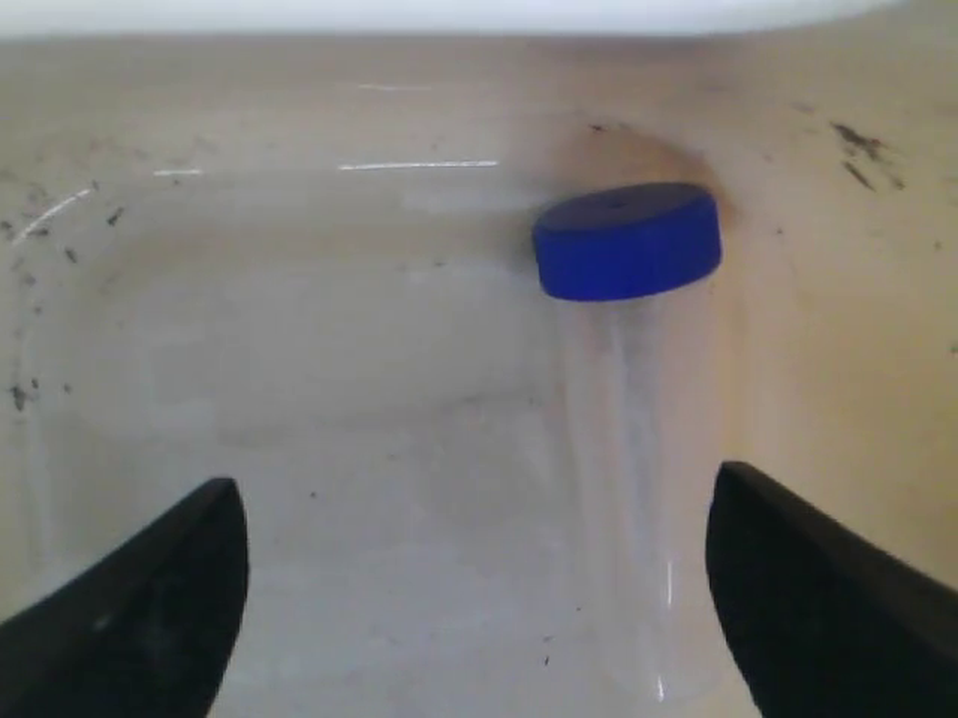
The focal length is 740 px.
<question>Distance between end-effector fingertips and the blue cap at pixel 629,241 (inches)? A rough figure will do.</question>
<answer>2 inches</answer>
